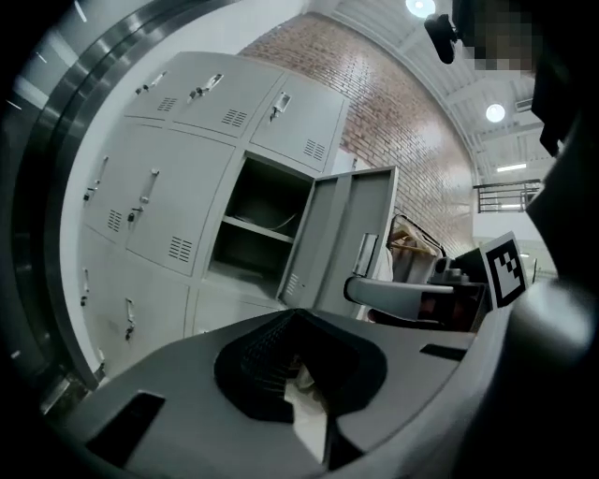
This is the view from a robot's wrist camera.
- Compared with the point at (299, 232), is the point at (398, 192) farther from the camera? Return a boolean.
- true
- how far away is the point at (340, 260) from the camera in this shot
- 31.3 centimeters
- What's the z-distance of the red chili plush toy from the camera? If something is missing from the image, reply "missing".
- missing
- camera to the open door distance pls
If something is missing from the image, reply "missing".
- 30.5 centimeters
